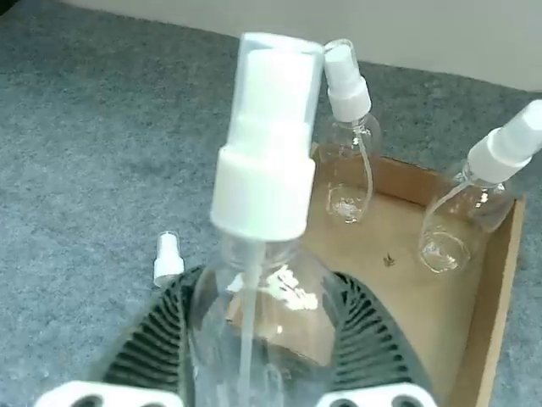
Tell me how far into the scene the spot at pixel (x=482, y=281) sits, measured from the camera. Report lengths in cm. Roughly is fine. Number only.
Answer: 26
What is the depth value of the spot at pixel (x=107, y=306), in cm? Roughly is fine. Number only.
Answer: 29
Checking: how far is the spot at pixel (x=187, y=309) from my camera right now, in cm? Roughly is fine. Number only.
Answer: 10
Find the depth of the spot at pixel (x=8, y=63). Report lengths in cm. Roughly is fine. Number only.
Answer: 47
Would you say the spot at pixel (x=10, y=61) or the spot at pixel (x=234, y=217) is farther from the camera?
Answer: spot at pixel (x=10, y=61)
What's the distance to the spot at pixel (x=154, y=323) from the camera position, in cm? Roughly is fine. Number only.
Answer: 9
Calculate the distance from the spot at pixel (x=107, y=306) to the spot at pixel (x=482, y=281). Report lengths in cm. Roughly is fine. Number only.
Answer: 27
